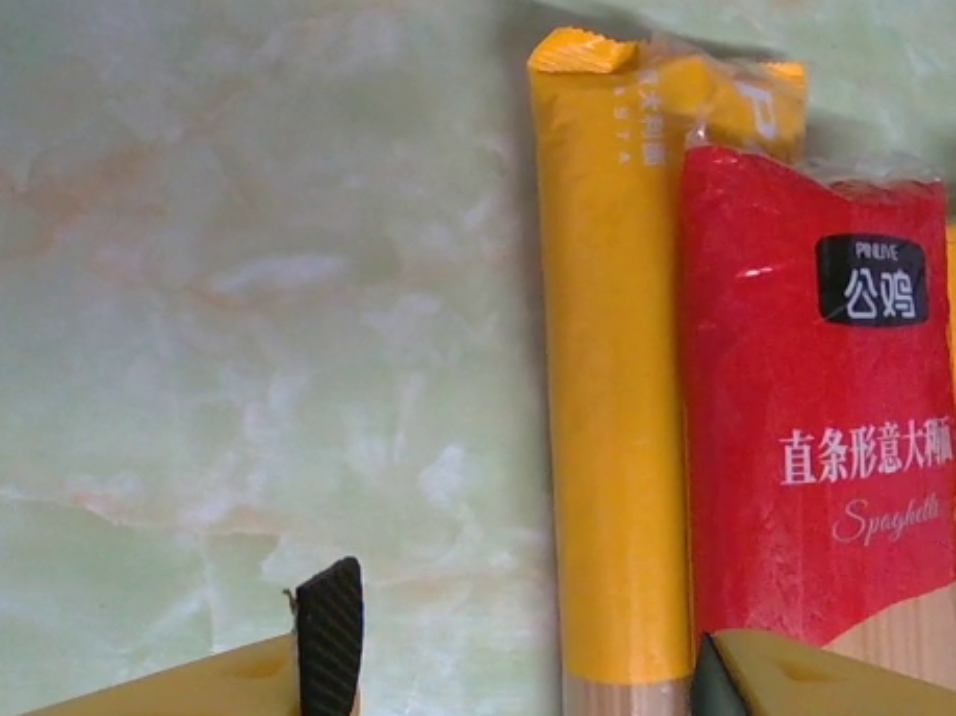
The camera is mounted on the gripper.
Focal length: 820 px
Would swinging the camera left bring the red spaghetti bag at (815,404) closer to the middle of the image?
No
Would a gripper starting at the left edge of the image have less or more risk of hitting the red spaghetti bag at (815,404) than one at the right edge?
Less
